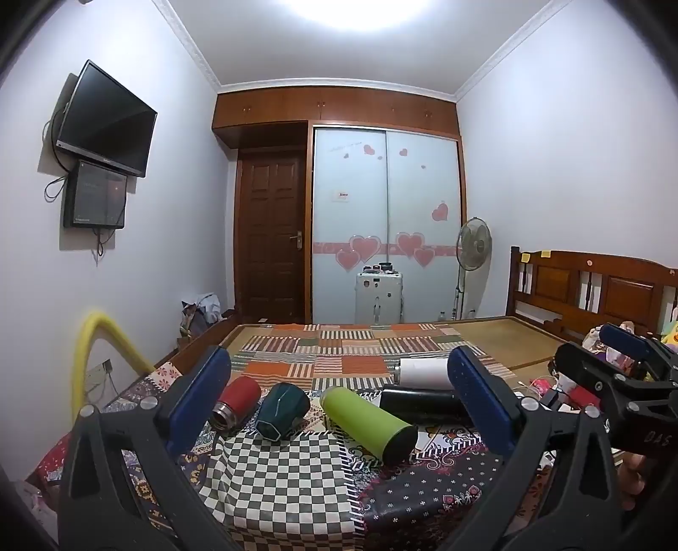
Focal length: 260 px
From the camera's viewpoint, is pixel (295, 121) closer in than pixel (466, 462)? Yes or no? no
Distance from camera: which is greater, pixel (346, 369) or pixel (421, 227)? pixel (421, 227)
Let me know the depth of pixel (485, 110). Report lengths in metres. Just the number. 1.71
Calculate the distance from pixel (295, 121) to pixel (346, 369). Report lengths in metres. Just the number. 2.25
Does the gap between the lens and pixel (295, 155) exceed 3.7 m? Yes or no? no
